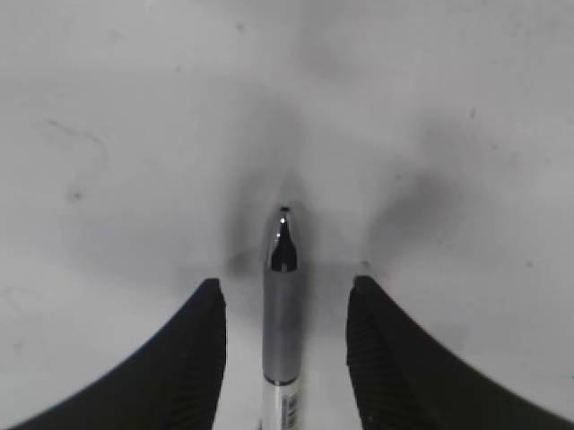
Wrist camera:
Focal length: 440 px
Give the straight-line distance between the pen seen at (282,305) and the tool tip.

approx 0.4 cm

